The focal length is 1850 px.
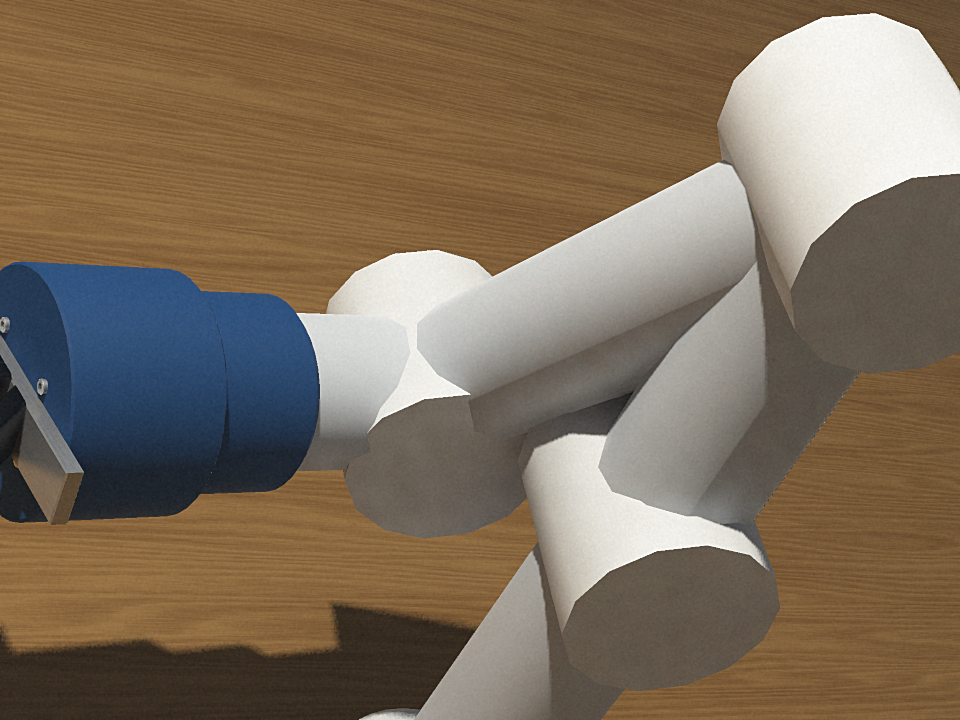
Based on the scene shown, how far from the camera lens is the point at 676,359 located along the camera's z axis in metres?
0.576

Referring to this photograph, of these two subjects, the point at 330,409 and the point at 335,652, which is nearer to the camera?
the point at 330,409

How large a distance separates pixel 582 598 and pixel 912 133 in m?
0.181

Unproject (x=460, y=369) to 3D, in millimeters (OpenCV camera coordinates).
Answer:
(-7, 3, 635)

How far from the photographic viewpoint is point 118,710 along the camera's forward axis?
0.728 meters

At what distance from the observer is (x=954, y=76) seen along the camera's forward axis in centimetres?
167.1

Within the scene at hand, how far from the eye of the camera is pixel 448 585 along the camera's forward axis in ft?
2.848

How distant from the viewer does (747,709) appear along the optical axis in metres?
0.900

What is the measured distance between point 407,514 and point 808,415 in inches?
6.67

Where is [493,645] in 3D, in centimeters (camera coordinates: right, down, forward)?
(0.5, 10.1, 65.2)

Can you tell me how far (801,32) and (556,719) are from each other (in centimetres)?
25.4

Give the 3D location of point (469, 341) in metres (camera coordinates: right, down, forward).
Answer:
(-0.004, -0.006, 0.631)

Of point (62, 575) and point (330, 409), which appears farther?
point (62, 575)

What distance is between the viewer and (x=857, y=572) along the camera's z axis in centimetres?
102.8

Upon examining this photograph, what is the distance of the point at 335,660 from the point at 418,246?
0.333m

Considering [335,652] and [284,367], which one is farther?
[335,652]

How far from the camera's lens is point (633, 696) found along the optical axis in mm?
870

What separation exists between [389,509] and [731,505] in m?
0.139

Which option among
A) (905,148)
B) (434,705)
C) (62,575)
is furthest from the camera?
(62,575)

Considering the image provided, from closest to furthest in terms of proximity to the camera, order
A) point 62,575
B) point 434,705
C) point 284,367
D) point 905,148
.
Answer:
point 905,148 → point 284,367 → point 434,705 → point 62,575

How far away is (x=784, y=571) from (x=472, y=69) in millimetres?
440

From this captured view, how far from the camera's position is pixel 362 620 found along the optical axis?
825mm

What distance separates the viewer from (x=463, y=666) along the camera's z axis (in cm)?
66.9
